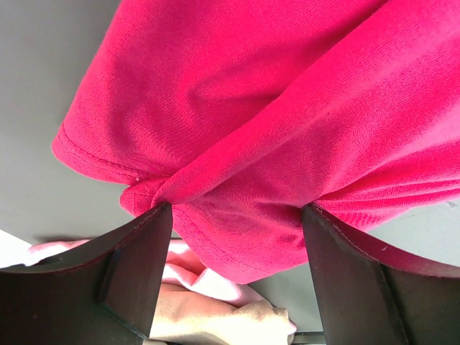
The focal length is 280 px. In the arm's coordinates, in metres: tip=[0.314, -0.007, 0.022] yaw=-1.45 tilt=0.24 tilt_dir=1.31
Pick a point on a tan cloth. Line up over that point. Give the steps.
Tan cloth: at (189, 318)
Spot straight below the gripper: (235, 209)
Offset right in the picture ~ -0.028 m
Offset up in the picture ~ -0.097 m
Picture right, in the arm's axes = (cos(yaw), sin(yaw)) = (cos(-1.45), sin(-1.45)) = (0.121, -0.993)
Picture up, in the arm's axes = (-sin(yaw), cos(yaw)) = (0.993, 0.121)
Move = offset right * picture right + offset up * picture up = -0.028 * (0.121, -0.993) + (-0.097) * (0.993, 0.121) = (-0.100, 0.016) m
Goal = tip + move = (0.314, -0.007) + (-0.100, 0.016) = (0.214, 0.009) m
Length of the move = sqrt((-0.100)**2 + 0.016**2) = 0.101 m
Lined up before the move (within 0.02 m)? 0.101 >= 0.02, so no
